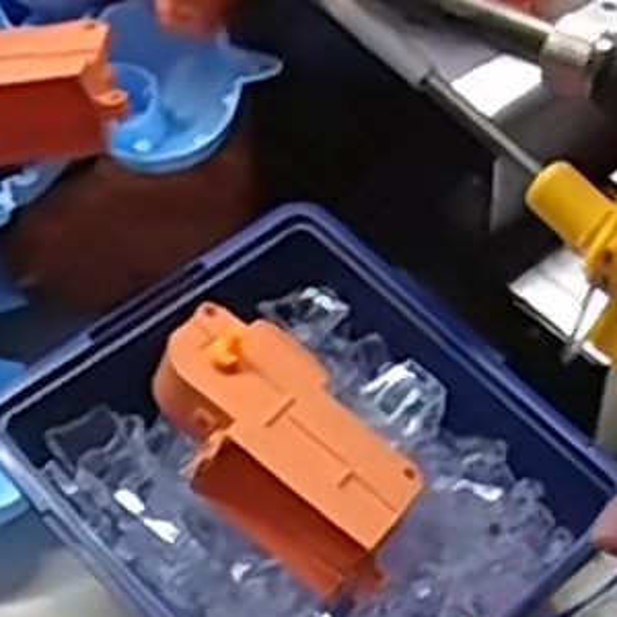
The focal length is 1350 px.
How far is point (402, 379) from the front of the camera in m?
0.47

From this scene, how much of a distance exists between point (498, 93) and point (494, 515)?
0.14 m

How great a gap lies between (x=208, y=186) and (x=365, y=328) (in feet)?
0.36

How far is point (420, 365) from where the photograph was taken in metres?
0.47

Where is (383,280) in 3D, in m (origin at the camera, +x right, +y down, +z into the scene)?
(0.026, -0.010, 0.466)

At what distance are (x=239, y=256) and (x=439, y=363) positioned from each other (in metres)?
0.08

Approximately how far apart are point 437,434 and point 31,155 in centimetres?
16.8

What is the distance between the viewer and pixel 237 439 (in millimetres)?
410

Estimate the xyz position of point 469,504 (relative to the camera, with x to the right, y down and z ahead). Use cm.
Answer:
(5.4, 6.5, 44.5)

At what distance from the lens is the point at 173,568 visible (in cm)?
43.0

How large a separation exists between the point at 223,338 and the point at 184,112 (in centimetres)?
11.6

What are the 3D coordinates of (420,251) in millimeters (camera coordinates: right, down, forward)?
(45, -22, 537)

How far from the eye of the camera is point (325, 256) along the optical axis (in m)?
0.48

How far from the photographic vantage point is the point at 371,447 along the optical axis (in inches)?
16.99

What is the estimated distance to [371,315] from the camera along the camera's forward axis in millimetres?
472

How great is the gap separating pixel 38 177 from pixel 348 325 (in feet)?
0.39

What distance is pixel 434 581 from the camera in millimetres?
432

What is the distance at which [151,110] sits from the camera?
1.684 ft

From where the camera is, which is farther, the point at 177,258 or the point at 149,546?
the point at 177,258
